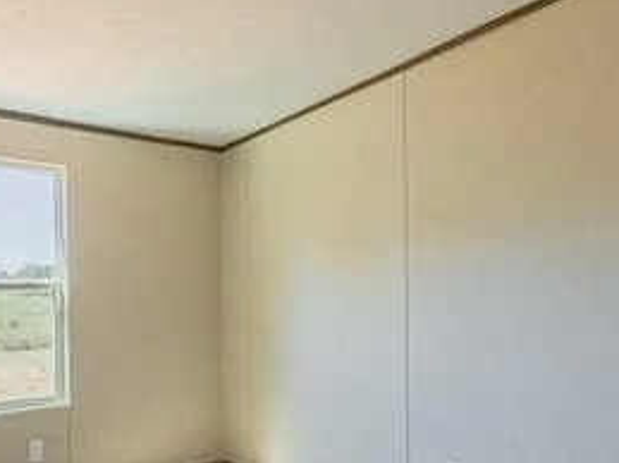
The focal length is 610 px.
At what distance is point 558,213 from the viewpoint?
9.34 ft

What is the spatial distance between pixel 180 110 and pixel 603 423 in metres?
2.80

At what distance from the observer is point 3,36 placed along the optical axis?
261 cm

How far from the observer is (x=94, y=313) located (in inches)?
149

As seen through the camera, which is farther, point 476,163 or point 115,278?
point 115,278

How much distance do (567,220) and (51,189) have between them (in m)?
2.90

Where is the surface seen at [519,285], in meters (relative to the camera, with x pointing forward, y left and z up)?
(2.93, -0.94, -0.27)

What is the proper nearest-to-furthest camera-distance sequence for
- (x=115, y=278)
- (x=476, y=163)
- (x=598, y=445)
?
(x=598, y=445) → (x=476, y=163) → (x=115, y=278)

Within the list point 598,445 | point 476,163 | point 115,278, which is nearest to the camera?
point 598,445

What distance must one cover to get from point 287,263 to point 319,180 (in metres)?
0.59

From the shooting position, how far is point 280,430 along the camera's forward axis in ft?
13.2

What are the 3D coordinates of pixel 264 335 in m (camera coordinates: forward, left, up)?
(4.22, 0.34, -0.75)

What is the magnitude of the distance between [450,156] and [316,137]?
995 mm

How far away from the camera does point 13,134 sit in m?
3.52

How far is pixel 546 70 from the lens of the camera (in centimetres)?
293

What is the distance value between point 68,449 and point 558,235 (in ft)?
9.84

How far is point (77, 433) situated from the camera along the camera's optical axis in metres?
3.60

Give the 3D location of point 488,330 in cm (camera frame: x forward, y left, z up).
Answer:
(301, -84, -49)

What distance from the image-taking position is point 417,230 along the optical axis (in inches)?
132

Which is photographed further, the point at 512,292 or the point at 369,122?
the point at 369,122

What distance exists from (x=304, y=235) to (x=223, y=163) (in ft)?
3.48

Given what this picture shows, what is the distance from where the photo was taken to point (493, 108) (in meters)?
3.09
